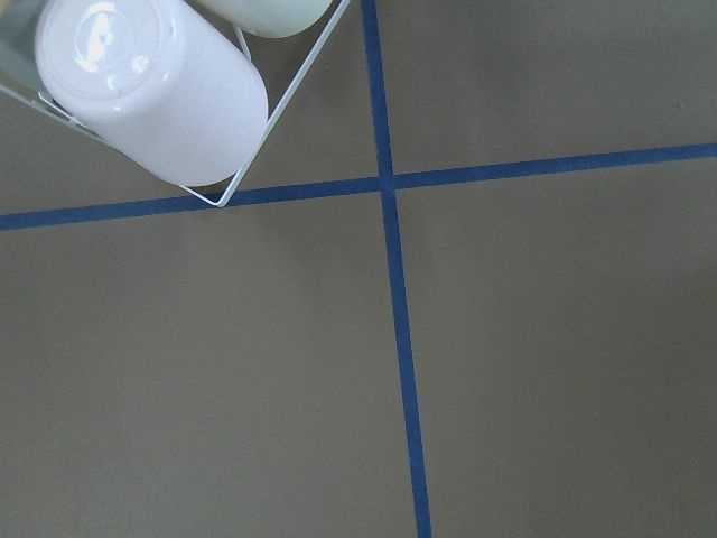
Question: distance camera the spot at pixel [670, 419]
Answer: 36.3 cm

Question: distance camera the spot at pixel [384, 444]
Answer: 35.6 cm

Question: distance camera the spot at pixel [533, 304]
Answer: 35.7 cm

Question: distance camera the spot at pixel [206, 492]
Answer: 35.2 cm

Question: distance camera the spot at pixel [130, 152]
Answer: 21.7 cm

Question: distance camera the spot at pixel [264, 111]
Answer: 25.3 cm

